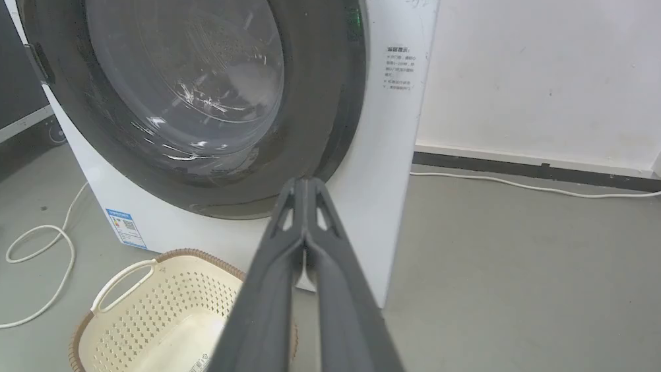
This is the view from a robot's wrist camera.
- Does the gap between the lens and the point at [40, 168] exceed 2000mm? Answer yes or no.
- no
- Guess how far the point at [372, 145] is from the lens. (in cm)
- About 41.2cm from the camera.
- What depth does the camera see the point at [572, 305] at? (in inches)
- It's about 26.2in away.
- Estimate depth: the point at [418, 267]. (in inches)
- I'd say 29.0in.
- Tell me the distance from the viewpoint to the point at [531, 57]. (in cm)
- Estimated at 79.7cm.
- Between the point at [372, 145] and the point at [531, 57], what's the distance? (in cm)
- I'd say 63.2cm.
